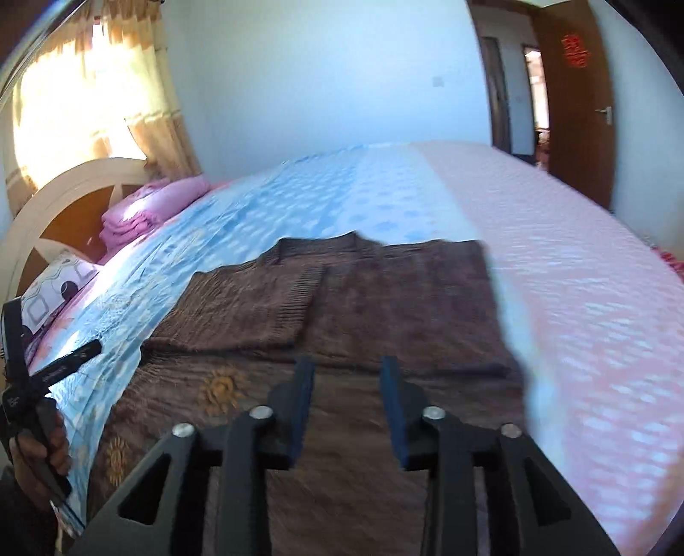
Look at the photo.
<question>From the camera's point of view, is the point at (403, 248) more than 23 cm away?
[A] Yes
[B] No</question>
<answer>A</answer>
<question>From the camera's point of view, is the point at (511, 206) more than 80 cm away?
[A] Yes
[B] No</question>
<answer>B</answer>
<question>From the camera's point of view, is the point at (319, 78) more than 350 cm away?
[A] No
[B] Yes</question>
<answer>A</answer>
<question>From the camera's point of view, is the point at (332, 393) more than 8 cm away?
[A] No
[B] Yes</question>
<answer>B</answer>
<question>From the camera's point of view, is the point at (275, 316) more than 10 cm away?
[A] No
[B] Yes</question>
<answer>B</answer>
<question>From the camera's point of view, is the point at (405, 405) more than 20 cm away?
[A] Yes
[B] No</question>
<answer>B</answer>
